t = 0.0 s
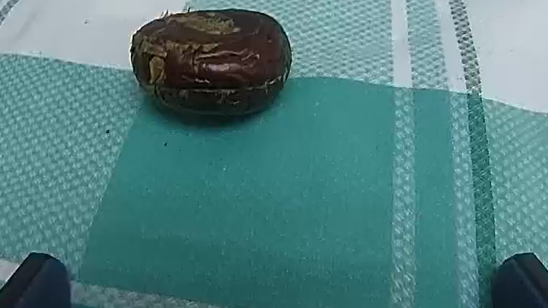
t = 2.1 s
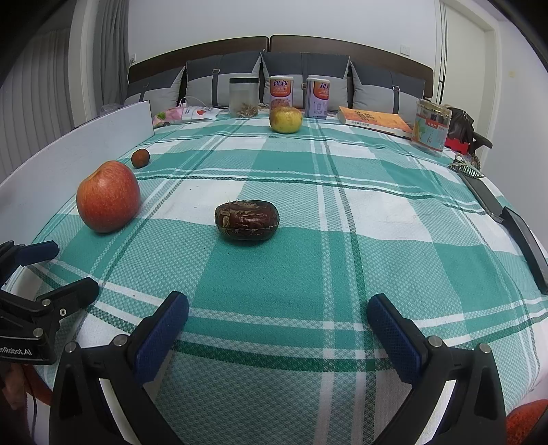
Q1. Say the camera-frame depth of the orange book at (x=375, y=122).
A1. 18.0 in

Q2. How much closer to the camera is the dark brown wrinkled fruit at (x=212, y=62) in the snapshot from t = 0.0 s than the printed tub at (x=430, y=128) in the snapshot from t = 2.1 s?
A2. 8.3 in

